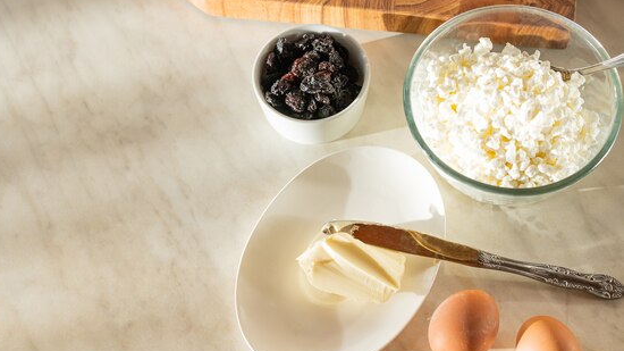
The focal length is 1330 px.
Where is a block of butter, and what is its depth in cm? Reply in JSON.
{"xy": [352, 268], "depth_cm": 86.3}
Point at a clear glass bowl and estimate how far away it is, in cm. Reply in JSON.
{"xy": [524, 38], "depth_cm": 93.4}
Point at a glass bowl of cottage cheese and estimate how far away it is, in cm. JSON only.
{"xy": [511, 103], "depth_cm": 85.7}
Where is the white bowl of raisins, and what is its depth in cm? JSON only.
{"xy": [312, 83], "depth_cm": 89.8}
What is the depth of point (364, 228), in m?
0.869
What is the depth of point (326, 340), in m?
0.878
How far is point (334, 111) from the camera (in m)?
0.908
